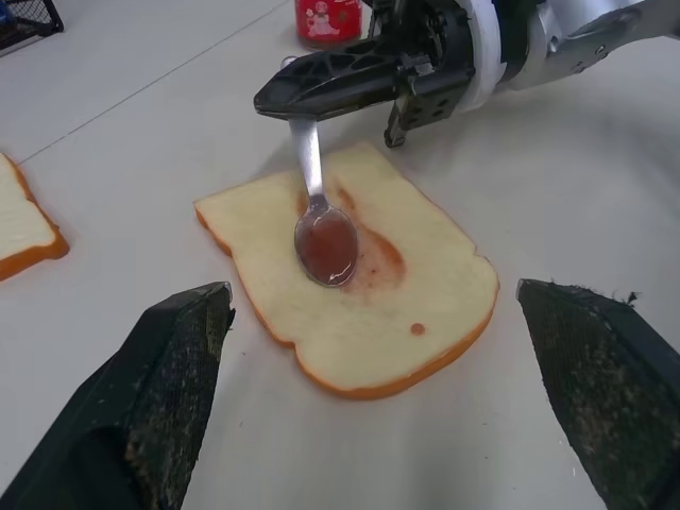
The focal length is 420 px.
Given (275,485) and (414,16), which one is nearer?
(275,485)

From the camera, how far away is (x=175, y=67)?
0.356 metres

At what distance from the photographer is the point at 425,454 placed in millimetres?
156

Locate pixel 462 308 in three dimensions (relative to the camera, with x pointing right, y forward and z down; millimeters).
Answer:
(55, 185, 22)

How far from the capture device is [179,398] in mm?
70

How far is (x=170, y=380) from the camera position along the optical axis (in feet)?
0.220

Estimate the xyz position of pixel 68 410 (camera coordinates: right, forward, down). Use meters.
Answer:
(-0.040, 0.060, 0.022)

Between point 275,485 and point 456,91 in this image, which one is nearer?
point 275,485

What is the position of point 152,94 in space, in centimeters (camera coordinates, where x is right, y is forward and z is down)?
(-14.8, 32.7, -13.1)

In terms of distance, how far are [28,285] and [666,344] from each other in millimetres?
255

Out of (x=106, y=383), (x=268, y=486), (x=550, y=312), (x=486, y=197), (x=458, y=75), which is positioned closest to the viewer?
(x=106, y=383)

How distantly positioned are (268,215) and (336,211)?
38 mm

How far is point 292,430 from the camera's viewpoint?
0.162 meters

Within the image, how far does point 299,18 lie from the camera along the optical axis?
1.169ft

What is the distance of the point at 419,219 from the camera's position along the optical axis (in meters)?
0.219

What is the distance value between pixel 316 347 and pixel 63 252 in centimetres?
14.9

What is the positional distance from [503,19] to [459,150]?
0.091 metres

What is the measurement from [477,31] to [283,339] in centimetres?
16.0

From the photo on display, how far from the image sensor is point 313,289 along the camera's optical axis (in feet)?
0.634

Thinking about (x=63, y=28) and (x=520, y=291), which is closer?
(x=520, y=291)

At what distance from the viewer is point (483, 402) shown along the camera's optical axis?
0.555ft

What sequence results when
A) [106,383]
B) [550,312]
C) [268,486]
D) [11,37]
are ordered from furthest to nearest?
[11,37] → [268,486] → [550,312] → [106,383]

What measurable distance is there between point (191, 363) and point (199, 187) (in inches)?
7.81
